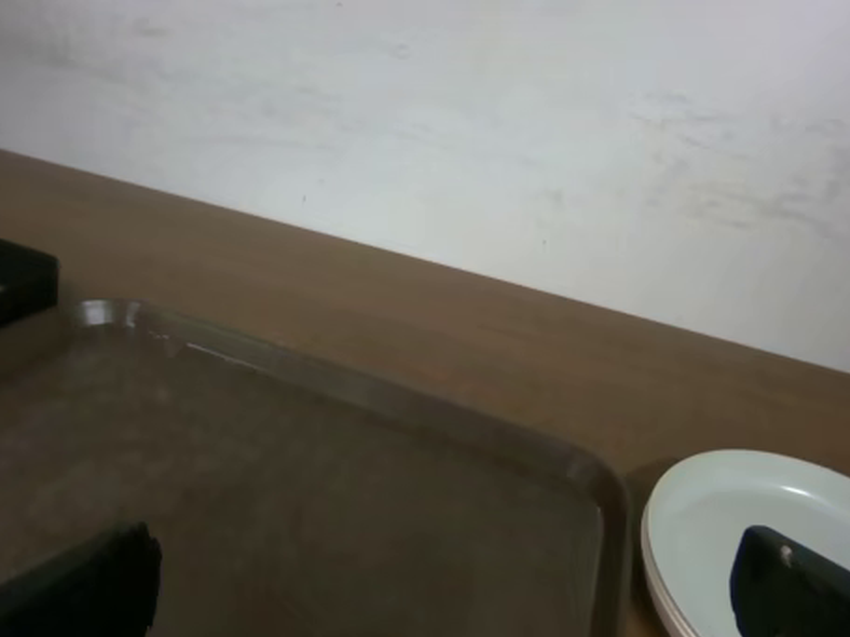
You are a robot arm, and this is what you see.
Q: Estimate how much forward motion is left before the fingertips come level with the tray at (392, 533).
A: Something like 6.8 inches.
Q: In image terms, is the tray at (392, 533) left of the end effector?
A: yes
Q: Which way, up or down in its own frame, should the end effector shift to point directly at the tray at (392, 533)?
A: To aim directly at the tray at (392, 533), the end effector must shift, in its own frame, down.
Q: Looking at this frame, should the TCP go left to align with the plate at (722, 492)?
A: no
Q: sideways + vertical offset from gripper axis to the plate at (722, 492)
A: You'd move 6.8 inches to the right and 6.9 inches down.
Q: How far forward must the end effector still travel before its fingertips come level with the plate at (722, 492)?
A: 9.0 inches more.
